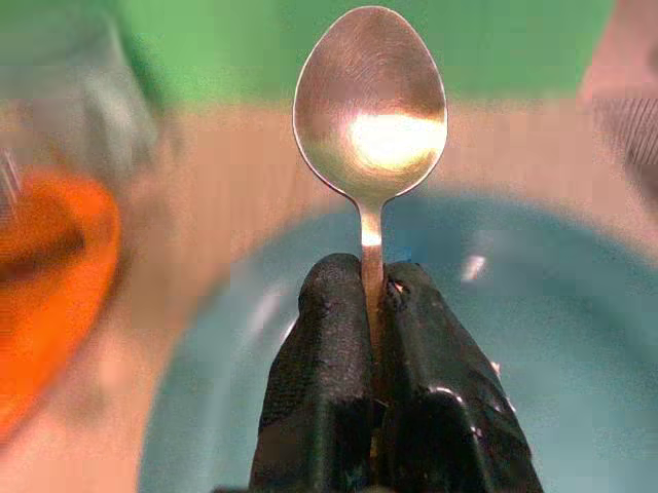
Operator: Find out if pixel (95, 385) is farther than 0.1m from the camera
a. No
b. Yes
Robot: b
